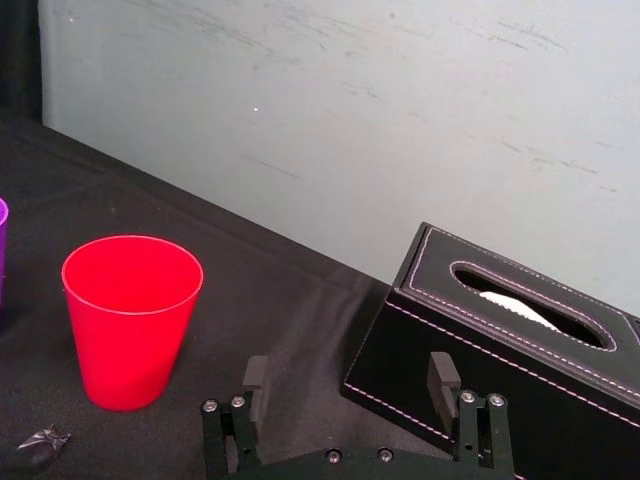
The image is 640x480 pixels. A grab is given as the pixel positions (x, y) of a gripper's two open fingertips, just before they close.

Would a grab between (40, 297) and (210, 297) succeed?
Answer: Yes

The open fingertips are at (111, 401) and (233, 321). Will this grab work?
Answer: No

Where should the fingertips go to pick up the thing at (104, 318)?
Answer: [[36, 313], [214, 316]]

